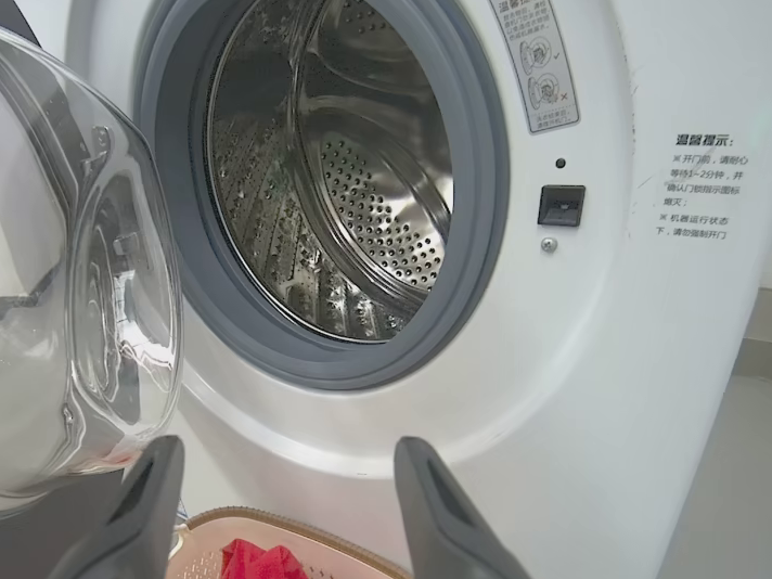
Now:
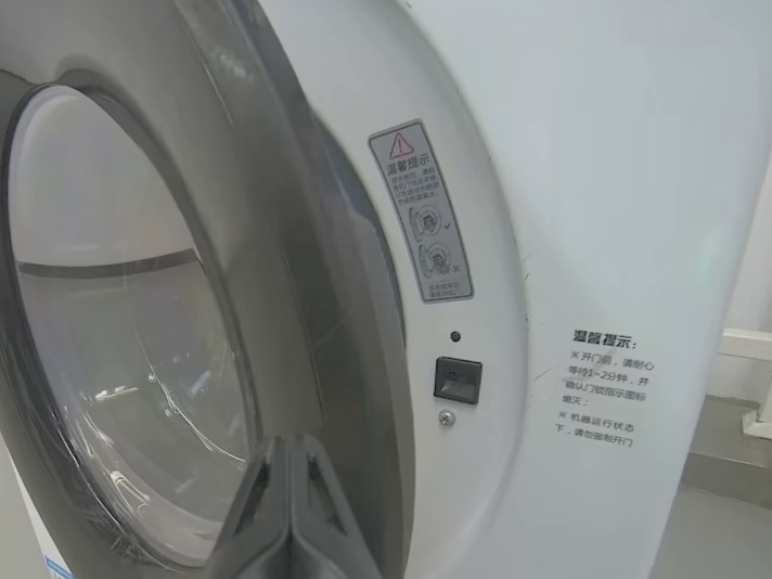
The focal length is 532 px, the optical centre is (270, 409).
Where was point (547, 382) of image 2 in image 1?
[649, 188]
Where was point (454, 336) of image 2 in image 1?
[559, 163]
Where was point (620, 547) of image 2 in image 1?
[709, 336]
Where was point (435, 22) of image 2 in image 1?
out of view
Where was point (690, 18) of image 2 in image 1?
out of view
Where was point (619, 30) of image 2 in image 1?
out of view
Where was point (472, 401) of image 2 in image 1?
[574, 224]
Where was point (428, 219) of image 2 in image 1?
[538, 51]
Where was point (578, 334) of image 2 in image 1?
[680, 138]
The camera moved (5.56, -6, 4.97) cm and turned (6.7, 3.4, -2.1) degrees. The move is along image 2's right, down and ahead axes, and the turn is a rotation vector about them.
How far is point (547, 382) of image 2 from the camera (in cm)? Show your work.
Same point in image 1: (649, 188)
Lens distortion: too large to triangulate
Estimated depth: about 22.9 cm
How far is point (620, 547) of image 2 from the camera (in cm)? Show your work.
Same point in image 1: (709, 336)
Lens distortion: too large to triangulate
Estimated depth: about 23.6 cm
